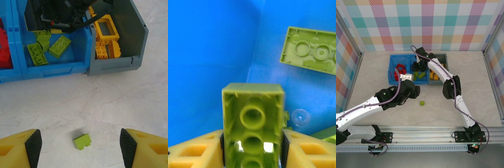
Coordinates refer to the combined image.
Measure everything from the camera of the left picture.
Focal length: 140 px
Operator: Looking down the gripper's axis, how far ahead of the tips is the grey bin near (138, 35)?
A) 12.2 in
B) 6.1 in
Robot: A) 12.2 in
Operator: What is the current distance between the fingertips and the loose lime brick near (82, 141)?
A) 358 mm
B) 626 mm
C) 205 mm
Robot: C) 205 mm
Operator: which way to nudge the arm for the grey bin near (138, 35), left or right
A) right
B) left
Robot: A) right
